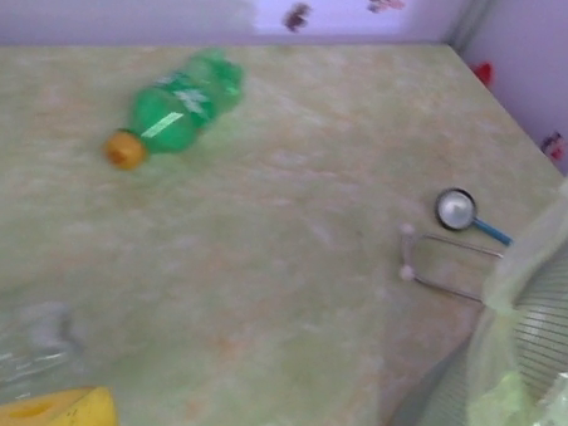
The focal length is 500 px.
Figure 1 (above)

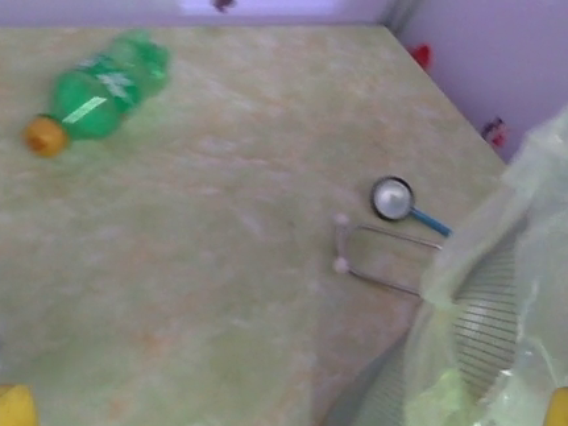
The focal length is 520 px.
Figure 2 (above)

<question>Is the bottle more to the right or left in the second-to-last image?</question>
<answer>Left.</answer>
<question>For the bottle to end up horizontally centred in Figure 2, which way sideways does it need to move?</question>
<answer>Right.</answer>
